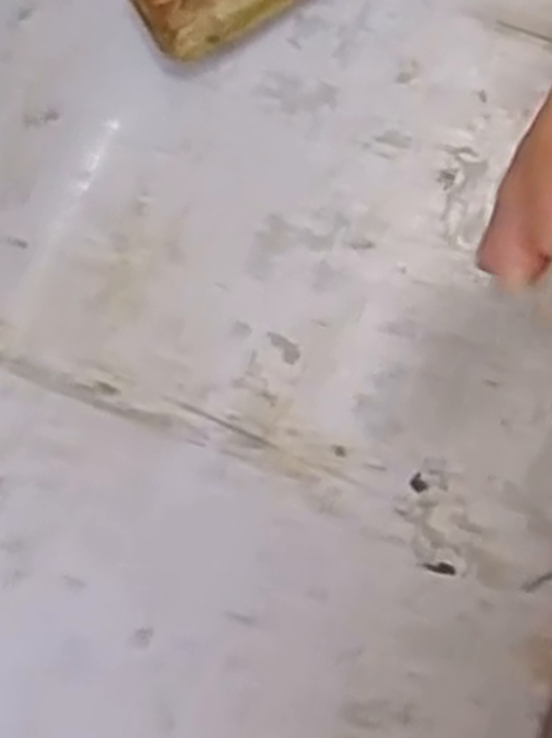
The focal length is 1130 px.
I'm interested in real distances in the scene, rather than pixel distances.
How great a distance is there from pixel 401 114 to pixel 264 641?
0.190m

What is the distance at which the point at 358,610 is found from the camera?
39.3 cm

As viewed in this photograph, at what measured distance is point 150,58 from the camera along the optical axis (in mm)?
417

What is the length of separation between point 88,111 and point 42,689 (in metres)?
0.199

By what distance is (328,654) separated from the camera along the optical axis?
391 millimetres

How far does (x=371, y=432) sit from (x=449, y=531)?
42mm

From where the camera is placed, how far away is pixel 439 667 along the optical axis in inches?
15.26

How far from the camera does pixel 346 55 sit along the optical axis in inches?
16.22

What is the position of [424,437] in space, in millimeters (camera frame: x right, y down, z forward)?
(52, 24, 397)

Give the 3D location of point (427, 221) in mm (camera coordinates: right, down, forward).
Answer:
(55, -53, 403)

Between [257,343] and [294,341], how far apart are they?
0.013 m

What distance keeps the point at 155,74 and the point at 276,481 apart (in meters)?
0.155

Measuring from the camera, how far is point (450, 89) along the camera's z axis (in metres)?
0.407

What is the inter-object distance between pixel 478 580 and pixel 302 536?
0.061 meters

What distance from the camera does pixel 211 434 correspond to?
1.317 feet

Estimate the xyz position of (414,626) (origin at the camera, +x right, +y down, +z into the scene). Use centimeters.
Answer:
(4.7, 8.5, 39.0)

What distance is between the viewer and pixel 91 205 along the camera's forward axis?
413mm

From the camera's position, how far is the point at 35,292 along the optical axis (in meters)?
0.410
